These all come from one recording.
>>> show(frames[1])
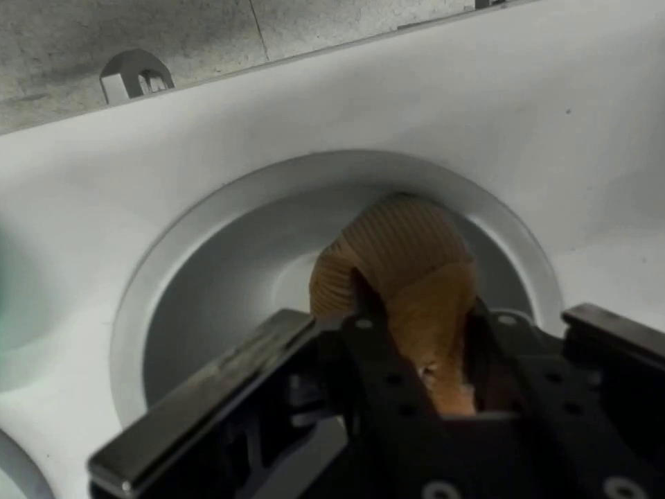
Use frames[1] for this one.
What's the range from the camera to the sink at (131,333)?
17.2 cm.

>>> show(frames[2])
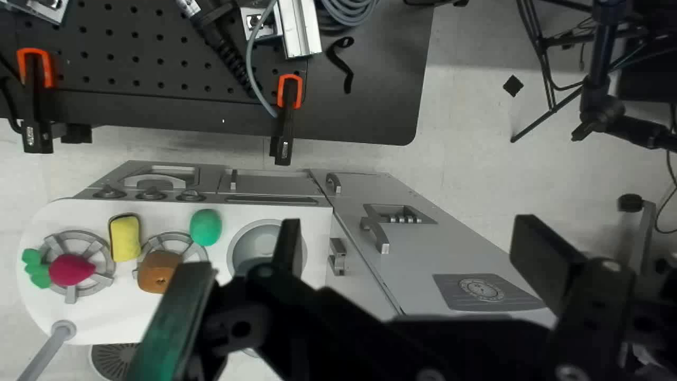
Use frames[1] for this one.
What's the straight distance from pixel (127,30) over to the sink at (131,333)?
48.4 cm.

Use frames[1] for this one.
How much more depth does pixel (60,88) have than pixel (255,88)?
41.2 cm.

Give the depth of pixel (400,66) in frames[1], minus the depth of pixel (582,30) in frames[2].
-108.7 cm.

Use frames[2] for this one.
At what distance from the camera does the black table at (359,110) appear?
52.6 cm.

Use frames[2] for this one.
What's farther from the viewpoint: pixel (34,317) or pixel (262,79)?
Pixel (34,317).

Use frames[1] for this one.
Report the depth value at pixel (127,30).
54.7 cm.

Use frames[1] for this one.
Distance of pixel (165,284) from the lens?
16.6 cm.

